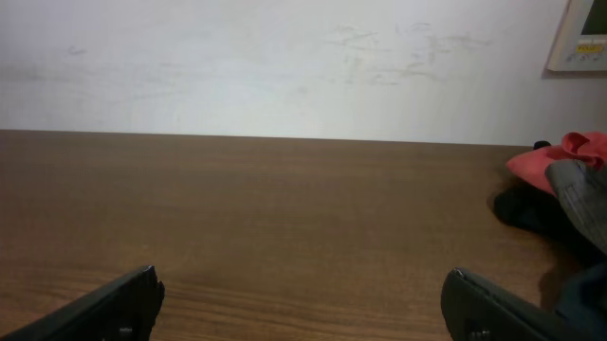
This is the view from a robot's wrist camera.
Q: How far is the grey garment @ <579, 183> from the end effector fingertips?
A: Approximately 40.4 cm
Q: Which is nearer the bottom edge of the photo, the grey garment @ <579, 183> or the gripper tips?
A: The gripper tips
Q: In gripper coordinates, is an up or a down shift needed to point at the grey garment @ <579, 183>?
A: Down
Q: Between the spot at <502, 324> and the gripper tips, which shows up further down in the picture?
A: The spot at <502, 324>
